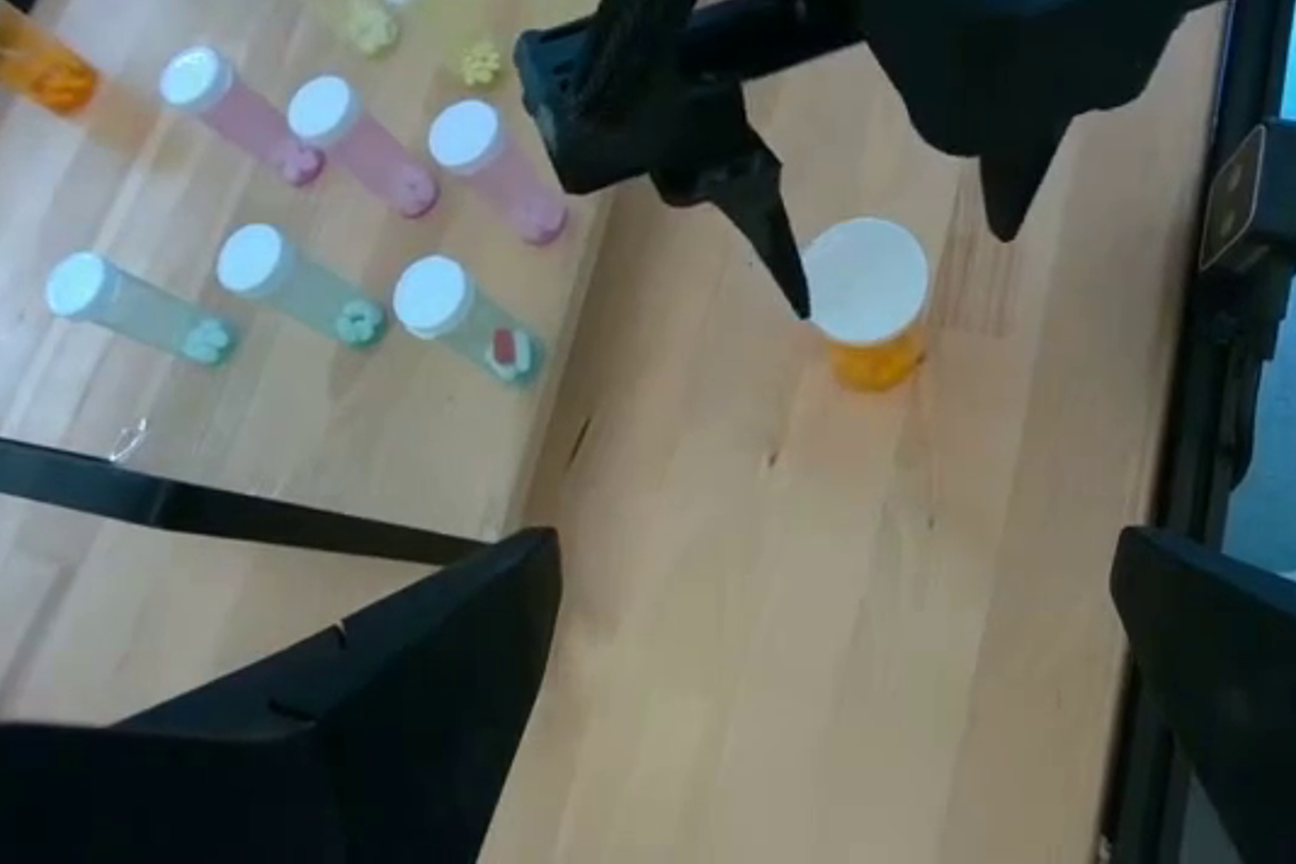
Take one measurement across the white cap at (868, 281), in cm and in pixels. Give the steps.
Physical span ≈ 4.6 cm
Endpoints: (858, 218), (878, 343)
Apparent span = sqrt((878 - 858)^2 + (343 - 218)^2) = 127 px
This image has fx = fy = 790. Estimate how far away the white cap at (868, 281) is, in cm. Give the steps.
Distance = focal length * physical span / apparent span = 790 * 4.6 / 127 = 28.6 cm
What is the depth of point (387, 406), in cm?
32.4
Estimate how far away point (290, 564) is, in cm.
36.4
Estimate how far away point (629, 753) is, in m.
0.311
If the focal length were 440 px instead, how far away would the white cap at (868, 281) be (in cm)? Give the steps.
Distance = focal length * physical span / apparent span = 440 * 4.6 / 127 = 15.9 cm
